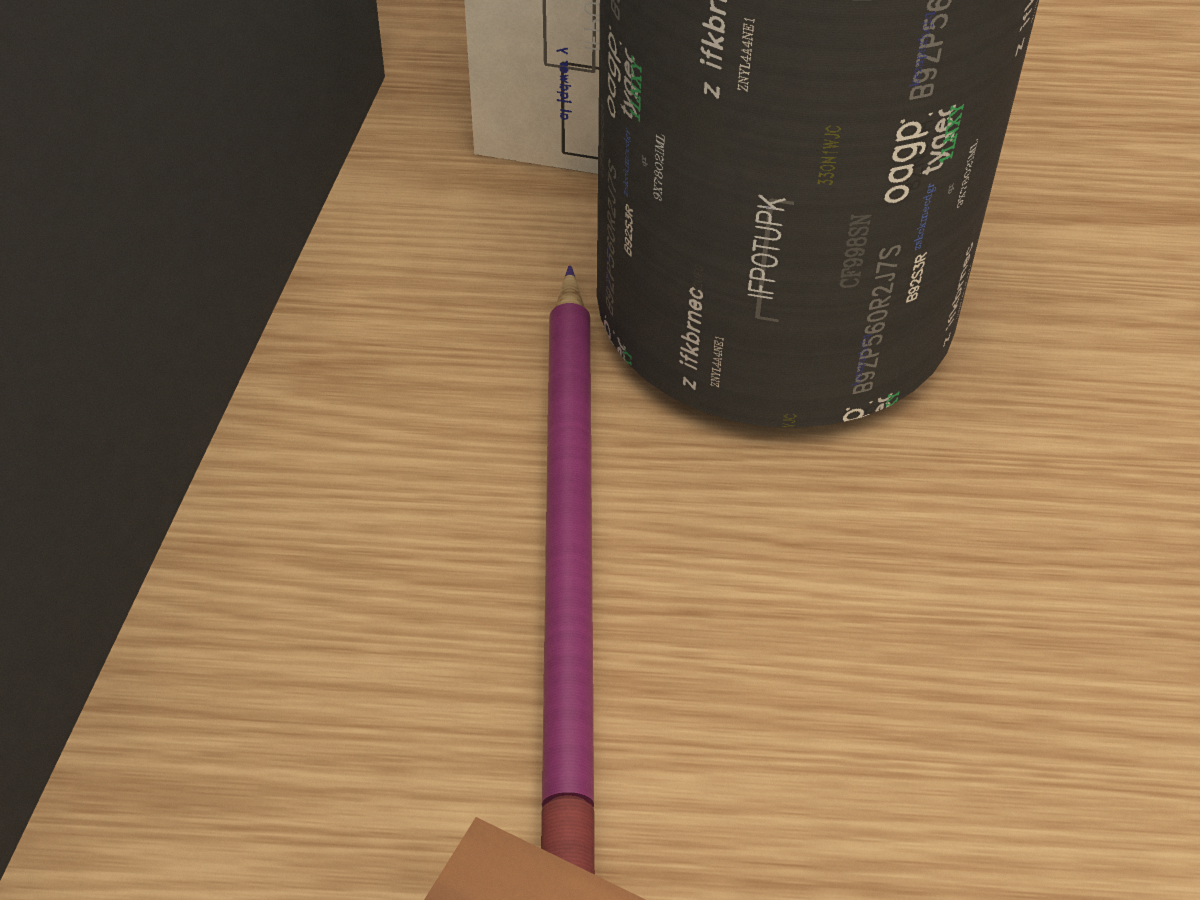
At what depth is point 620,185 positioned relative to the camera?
0.876 feet

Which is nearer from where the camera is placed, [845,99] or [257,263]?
[845,99]

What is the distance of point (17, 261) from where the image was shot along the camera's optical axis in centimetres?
21.0

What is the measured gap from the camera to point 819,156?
0.238 meters

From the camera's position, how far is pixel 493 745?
249mm

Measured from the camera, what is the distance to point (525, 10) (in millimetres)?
311

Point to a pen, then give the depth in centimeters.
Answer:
(569,589), 25.9 centimeters

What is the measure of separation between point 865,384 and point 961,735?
64 mm

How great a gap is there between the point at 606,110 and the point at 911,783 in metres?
0.118

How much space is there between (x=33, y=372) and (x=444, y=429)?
0.088 metres

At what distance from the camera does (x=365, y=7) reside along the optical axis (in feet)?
1.108

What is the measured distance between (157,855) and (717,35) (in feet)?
0.476

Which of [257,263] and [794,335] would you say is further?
[257,263]

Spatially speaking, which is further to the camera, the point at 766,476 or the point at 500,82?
the point at 500,82

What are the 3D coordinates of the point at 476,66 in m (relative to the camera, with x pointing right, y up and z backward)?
(-0.025, 0.078, -0.324)

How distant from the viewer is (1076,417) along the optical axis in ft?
0.968

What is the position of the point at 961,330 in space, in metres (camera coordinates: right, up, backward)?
(0.070, 0.023, -0.309)

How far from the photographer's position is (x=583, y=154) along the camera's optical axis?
334 mm
